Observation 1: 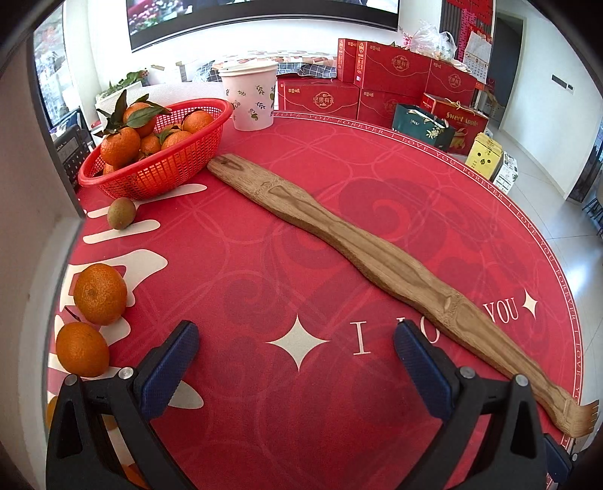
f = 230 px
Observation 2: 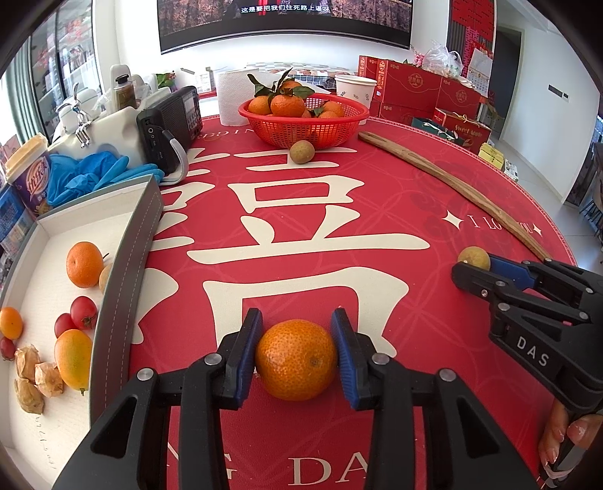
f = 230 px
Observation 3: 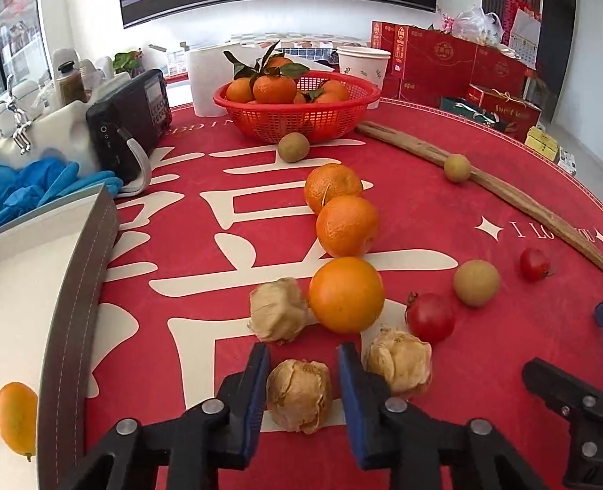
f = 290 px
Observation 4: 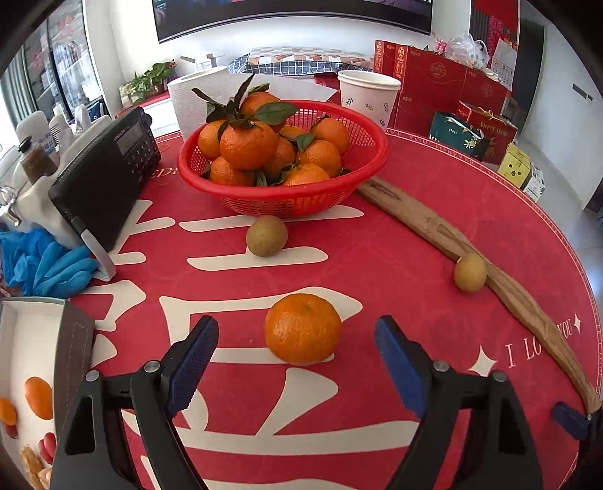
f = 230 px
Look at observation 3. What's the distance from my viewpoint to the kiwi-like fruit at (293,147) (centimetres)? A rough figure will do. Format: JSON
{"answer_cm": 23}

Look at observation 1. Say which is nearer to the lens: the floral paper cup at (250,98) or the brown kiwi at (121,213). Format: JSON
{"answer": "brown kiwi"}

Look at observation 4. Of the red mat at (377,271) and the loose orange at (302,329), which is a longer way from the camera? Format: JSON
{"answer": "red mat"}

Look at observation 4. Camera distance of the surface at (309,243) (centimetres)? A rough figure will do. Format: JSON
{"answer_cm": 17}

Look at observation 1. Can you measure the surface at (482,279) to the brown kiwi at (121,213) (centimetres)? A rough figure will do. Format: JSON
{"answer_cm": 28}

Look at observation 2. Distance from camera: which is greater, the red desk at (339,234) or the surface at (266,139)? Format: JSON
{"answer": "surface at (266,139)"}

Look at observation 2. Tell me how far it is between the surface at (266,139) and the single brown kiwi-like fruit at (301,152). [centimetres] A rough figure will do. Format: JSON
{"answer_cm": 6}

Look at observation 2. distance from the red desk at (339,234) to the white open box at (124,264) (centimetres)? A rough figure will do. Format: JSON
{"answer_cm": 15}

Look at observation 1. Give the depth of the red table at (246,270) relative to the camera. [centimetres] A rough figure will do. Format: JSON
{"answer_cm": 14}

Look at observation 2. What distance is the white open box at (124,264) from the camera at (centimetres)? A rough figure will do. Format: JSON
{"answer_cm": 12}

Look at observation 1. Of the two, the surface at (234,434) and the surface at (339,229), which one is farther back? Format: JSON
{"answer": "surface at (339,229)"}

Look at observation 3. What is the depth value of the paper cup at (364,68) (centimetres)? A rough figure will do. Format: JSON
{"answer_cm": 32}

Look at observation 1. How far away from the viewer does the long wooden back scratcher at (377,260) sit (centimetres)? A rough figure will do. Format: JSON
{"answer_cm": 13}

